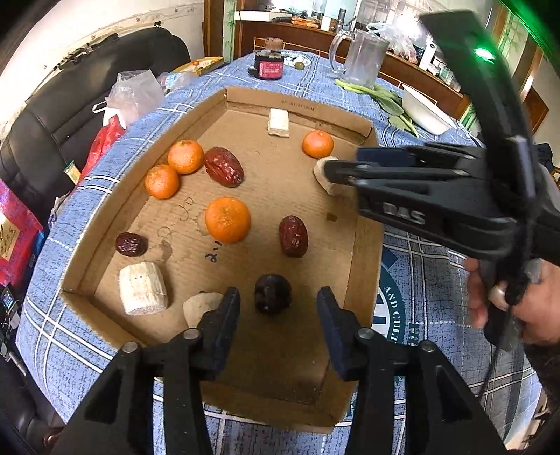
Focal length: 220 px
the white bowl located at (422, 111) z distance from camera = 29.7 cm
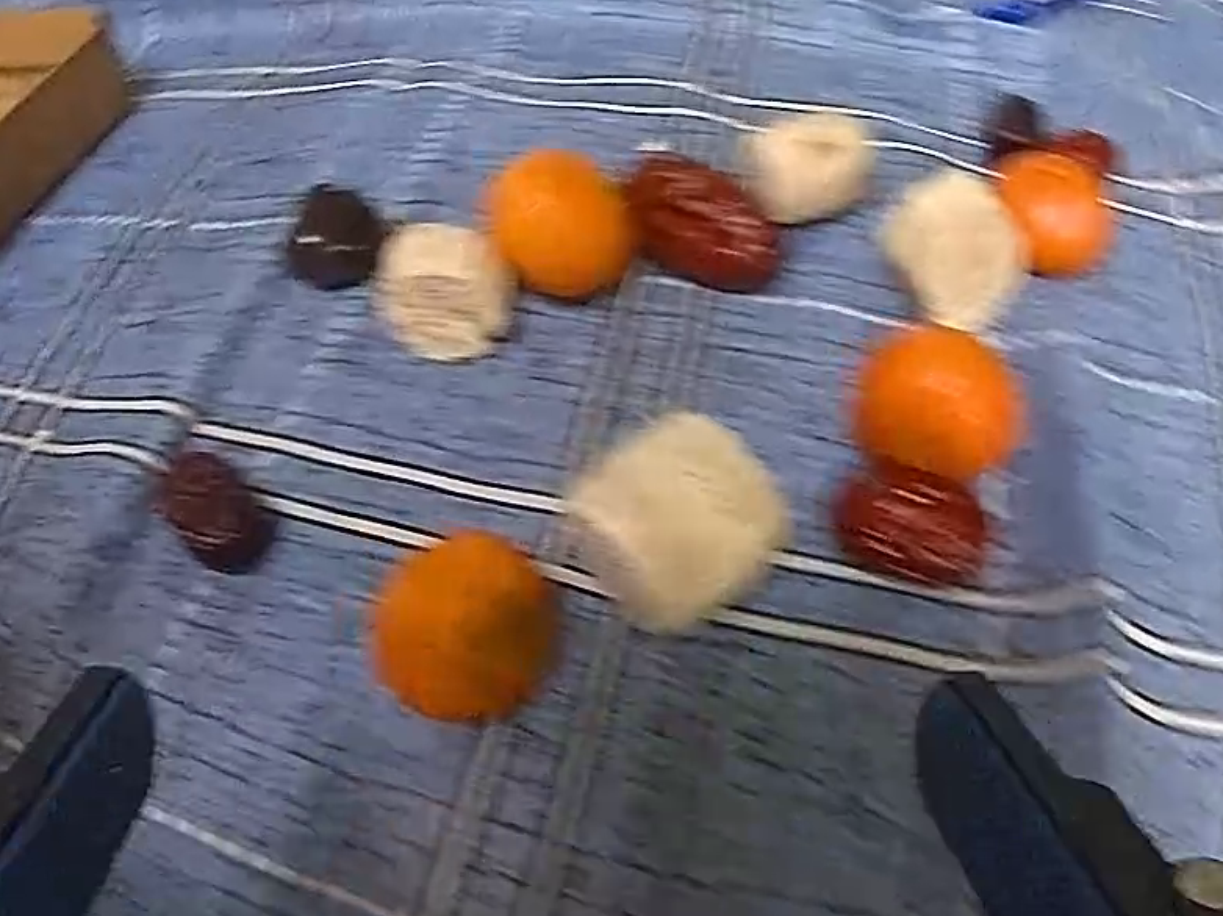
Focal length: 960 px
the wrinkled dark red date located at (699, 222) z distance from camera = 22.1 cm
